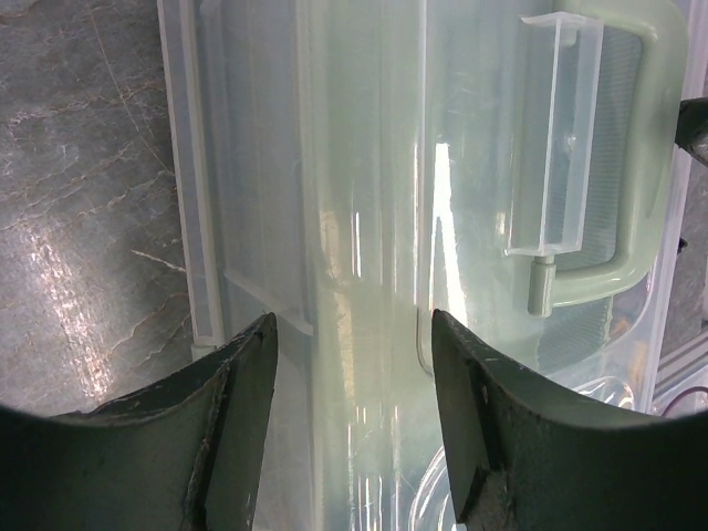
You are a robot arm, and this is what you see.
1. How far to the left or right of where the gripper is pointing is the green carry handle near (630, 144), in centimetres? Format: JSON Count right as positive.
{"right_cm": 9.9}
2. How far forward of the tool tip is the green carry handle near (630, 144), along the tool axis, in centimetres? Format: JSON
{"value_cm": 5.1}
